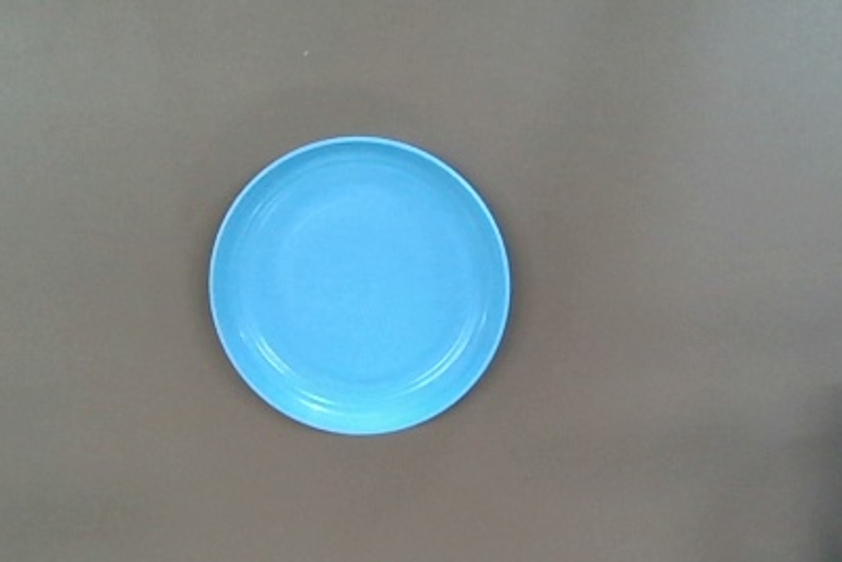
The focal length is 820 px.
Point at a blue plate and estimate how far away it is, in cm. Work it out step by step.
Location: (358, 259)
Edges: (211, 285), (508, 285)
Apparent size = 508 - 211 = 297 px
True size ≈ 20.0 cm
Depth = focal length * true size / apparent size = 820 * 20.0 / 297 = 55.2 cm
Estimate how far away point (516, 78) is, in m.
0.53
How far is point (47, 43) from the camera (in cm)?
52.0
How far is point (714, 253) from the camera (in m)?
0.56
